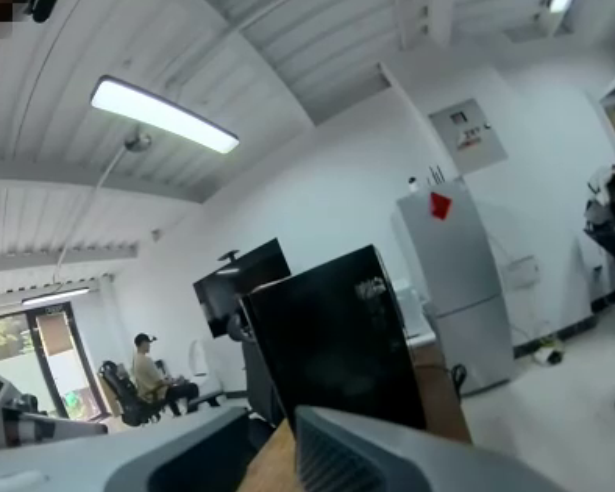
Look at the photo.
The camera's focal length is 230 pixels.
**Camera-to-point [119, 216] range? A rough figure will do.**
Around 2.5 meters.

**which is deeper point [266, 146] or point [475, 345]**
Point [266, 146].

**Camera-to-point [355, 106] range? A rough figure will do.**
Around 2.3 meters.

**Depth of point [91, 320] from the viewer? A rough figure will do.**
Around 3.3 meters.

